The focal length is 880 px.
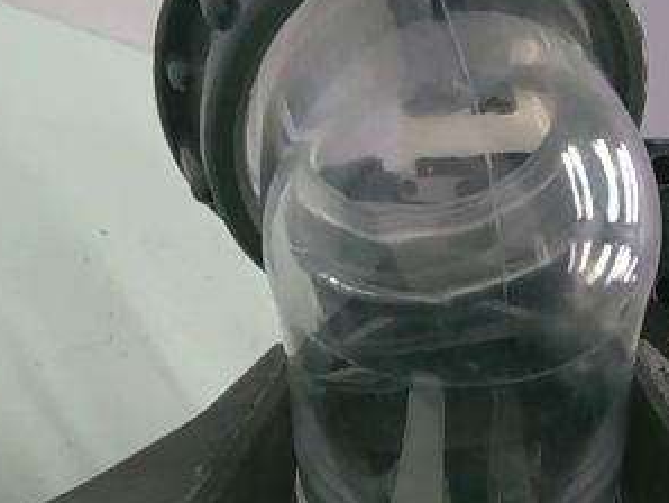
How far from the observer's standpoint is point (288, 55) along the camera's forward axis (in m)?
0.120

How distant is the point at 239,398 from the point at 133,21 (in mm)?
700

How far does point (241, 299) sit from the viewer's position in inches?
24.09

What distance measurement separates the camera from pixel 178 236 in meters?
0.606

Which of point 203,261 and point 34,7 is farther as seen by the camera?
point 34,7

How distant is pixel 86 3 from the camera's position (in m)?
0.720

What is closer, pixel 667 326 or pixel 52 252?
pixel 667 326

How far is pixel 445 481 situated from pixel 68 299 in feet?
1.304

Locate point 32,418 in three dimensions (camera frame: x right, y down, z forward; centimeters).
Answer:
(-12.9, 7.2, 40.8)

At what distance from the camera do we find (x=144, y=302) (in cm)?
52.9

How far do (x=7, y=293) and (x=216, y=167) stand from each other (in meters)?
0.351

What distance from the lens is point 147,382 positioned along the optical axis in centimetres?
48.0

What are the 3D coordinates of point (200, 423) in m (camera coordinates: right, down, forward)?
(-0.015, 0.020, 0.107)

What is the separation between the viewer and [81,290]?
49.3 cm

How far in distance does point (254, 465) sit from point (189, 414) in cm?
40.4

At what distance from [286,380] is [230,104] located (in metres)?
0.039

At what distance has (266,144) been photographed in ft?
0.402

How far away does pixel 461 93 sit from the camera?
0.347 feet

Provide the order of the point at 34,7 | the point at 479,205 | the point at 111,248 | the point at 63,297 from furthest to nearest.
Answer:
the point at 34,7 > the point at 111,248 > the point at 63,297 > the point at 479,205

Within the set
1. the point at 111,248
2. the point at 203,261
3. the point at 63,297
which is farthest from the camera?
the point at 203,261

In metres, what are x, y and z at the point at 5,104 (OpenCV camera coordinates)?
(-0.191, -0.087, 0.555)

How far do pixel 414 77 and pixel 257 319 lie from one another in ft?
1.676

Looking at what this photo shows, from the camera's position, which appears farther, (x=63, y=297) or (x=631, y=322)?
(x=63, y=297)
